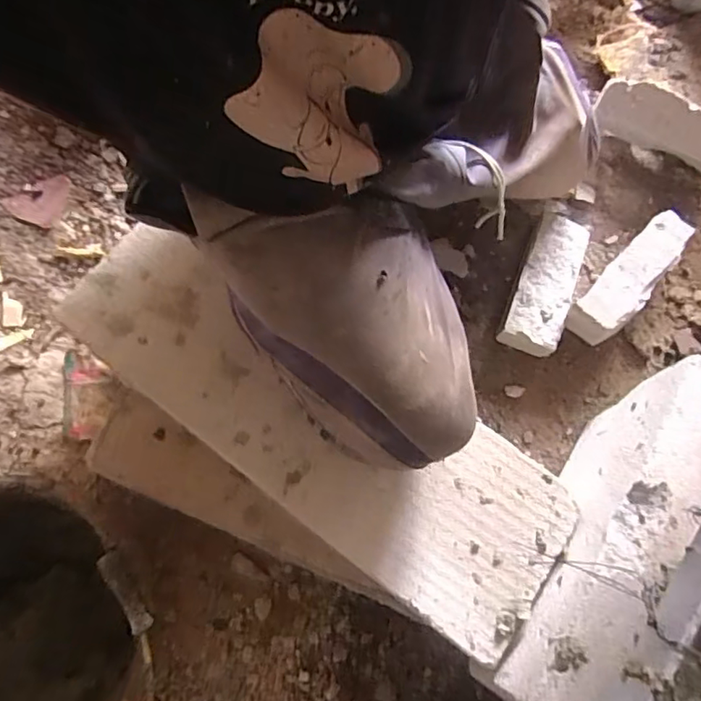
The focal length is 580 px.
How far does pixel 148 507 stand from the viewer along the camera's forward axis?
29.70 inches

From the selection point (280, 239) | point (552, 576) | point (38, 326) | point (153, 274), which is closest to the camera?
point (280, 239)

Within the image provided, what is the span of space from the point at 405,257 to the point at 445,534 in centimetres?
28.6

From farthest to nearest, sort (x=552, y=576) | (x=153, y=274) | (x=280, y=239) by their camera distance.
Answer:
(x=153, y=274), (x=552, y=576), (x=280, y=239)

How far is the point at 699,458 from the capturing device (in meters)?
0.564

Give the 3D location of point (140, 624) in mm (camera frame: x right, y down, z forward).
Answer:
(-189, 246, 530)

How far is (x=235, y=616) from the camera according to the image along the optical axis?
71.5cm

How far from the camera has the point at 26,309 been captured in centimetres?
78.4

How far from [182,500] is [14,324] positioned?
0.345 meters

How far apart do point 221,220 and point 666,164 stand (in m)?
0.701

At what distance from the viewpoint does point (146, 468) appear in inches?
26.64

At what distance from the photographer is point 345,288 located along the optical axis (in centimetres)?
47.8

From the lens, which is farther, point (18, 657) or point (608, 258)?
point (608, 258)

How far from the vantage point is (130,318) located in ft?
2.097

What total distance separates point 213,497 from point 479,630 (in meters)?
0.319

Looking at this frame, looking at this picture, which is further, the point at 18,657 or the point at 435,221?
the point at 435,221

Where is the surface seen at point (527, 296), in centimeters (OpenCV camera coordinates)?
(23.0, -7.1, 74.8)

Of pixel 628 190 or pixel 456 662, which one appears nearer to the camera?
pixel 456 662

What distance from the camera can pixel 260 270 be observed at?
472 millimetres

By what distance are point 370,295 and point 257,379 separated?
0.199m

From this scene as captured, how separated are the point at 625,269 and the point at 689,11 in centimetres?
46.9

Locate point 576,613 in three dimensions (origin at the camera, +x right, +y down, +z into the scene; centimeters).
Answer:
(19.6, 22.8, 50.9)

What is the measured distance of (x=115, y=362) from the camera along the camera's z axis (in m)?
0.624
